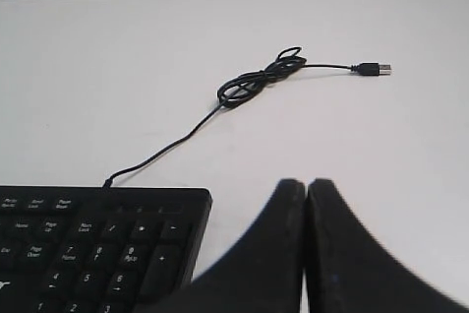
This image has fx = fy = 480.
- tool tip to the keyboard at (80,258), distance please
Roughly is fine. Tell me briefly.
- 23 centimetres.
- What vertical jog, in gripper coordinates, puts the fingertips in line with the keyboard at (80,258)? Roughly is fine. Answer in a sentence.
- It's 12 centimetres down.
